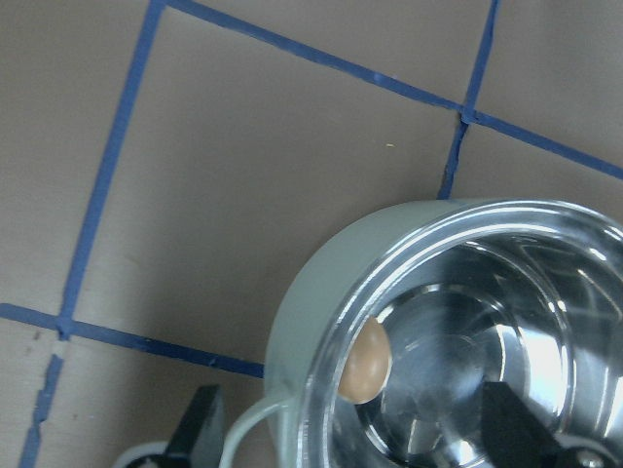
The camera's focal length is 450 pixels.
- Am I, at my fingertips, closer than 5 centimetres to the egg located at (x=368, y=361)?
- no
